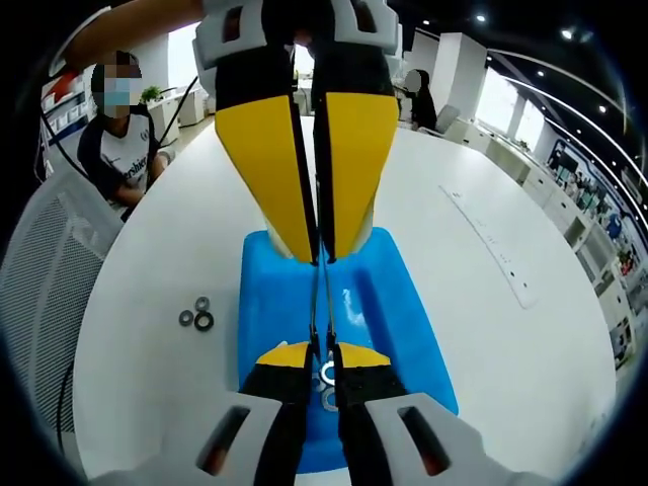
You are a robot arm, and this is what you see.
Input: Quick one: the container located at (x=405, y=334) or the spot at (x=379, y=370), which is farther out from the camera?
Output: container located at (x=405, y=334)
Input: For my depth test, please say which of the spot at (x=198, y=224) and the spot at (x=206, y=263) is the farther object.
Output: spot at (x=198, y=224)
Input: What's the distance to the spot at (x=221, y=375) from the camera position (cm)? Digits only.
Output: 13.0
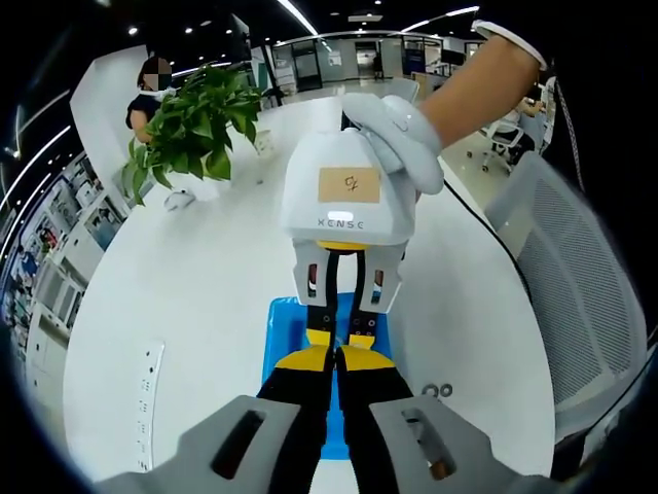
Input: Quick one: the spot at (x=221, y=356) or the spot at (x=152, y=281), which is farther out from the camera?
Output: spot at (x=152, y=281)
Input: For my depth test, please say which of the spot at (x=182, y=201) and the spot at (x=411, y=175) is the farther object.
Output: spot at (x=182, y=201)
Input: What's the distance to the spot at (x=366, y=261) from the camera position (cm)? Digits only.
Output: 15.7
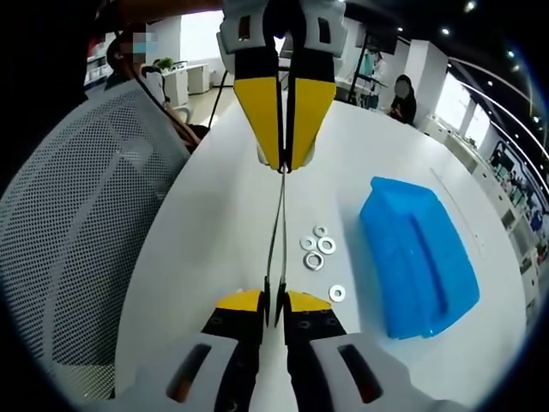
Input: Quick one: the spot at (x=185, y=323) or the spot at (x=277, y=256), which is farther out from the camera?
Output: spot at (x=277, y=256)
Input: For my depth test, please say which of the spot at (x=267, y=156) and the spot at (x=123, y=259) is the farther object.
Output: spot at (x=123, y=259)
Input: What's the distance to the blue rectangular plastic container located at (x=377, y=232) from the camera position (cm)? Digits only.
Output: 16.4
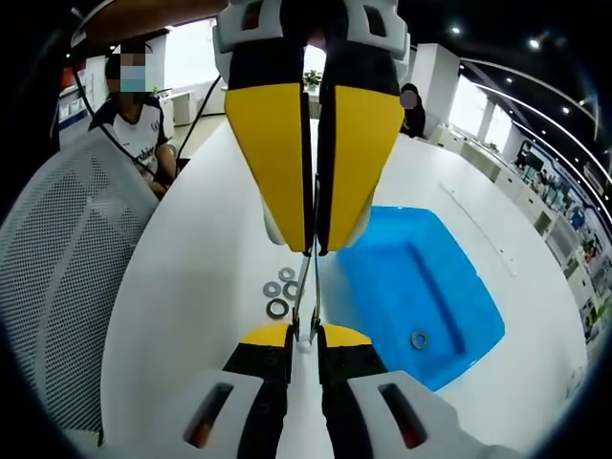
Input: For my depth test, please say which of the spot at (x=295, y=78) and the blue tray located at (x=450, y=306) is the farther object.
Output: blue tray located at (x=450, y=306)
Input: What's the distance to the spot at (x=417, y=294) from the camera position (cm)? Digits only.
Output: 18.1
